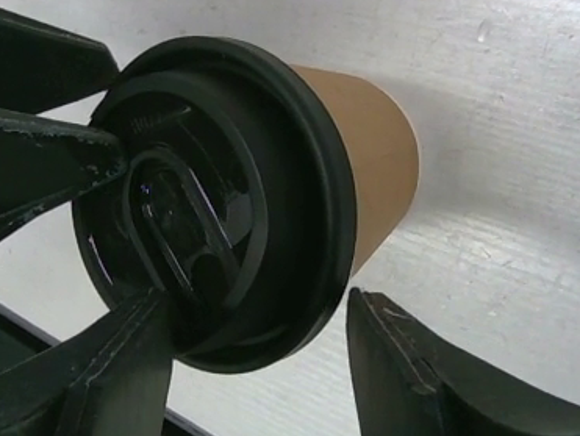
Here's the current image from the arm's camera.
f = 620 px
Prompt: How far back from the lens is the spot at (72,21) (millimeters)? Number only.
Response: 300

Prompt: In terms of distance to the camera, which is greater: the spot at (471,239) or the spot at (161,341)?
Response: spot at (471,239)

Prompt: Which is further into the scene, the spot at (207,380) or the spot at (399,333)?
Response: spot at (207,380)

